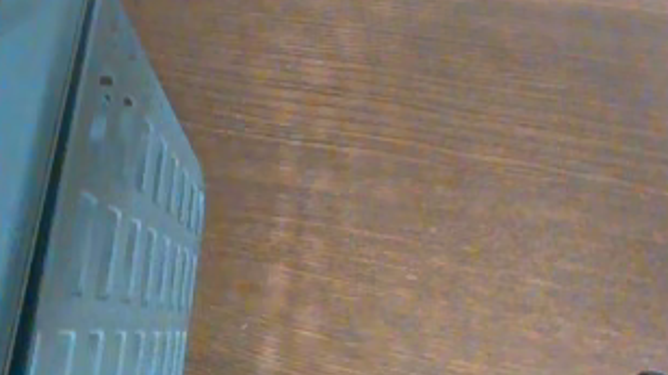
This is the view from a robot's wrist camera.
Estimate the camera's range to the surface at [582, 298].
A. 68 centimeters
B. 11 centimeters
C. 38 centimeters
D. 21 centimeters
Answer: C.
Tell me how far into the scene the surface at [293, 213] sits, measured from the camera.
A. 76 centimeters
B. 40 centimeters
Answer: B.
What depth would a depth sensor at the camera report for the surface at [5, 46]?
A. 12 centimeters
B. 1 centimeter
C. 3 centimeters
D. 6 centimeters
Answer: A.
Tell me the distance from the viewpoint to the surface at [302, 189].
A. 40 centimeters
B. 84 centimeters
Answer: A.
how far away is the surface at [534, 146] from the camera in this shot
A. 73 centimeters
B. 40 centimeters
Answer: B.
